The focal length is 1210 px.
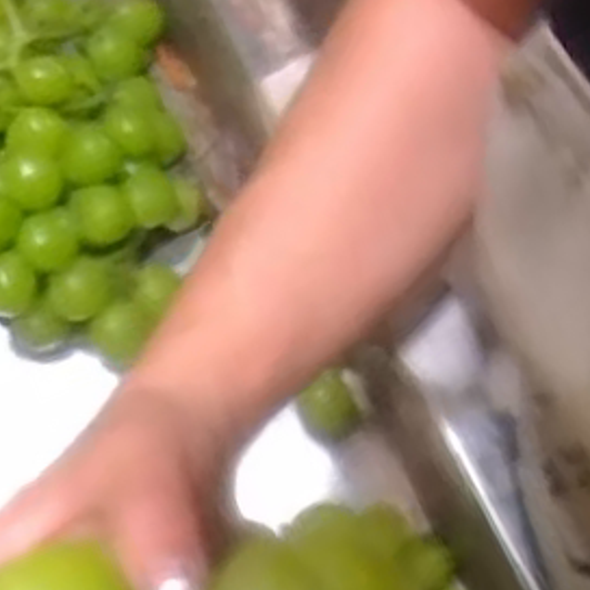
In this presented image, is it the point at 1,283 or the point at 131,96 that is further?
the point at 131,96

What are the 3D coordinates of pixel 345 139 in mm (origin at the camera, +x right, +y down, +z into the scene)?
(16, -49, 381)

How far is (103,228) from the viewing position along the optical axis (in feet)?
1.754

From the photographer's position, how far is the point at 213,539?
10.99 inches

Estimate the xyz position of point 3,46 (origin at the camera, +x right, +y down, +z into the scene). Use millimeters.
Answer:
(-139, -119, 582)

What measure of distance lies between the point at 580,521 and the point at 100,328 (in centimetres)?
27.8

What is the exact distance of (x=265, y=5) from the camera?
0.547m

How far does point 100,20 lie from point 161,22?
3.2 centimetres

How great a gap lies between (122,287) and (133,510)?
282mm

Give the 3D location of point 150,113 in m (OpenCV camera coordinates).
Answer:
(-0.069, -0.087, 0.585)

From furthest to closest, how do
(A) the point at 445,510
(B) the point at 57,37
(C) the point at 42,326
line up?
(B) the point at 57,37 → (C) the point at 42,326 → (A) the point at 445,510

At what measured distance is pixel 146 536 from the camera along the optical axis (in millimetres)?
268

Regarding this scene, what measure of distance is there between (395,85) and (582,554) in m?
0.156

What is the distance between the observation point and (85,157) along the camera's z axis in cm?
53.4

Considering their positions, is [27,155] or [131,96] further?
[131,96]

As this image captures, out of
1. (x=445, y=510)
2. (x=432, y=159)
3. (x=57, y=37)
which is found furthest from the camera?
(x=57, y=37)

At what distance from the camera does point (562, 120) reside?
221 mm

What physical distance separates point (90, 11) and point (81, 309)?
0.156 meters

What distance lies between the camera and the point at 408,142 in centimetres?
38.1

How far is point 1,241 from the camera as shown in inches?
20.50

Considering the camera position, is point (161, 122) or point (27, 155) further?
point (161, 122)

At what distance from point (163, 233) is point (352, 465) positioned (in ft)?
0.467

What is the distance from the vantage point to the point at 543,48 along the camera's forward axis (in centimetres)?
22.0
